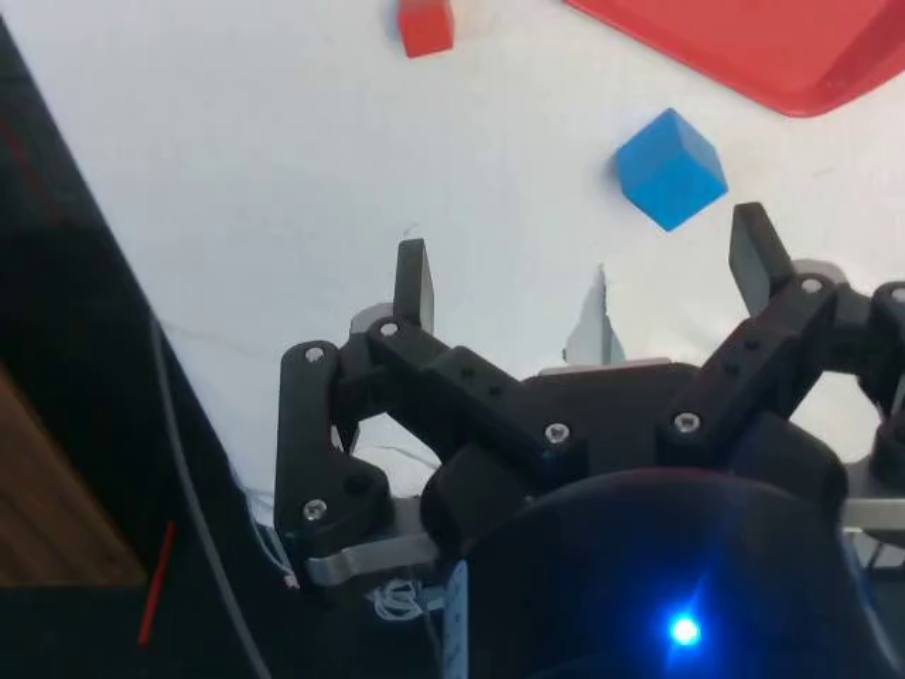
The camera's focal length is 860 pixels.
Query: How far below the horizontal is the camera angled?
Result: 44°
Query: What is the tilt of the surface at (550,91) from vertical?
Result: 90°
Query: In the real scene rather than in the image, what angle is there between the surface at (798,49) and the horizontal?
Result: 2°
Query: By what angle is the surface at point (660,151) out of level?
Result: 88°
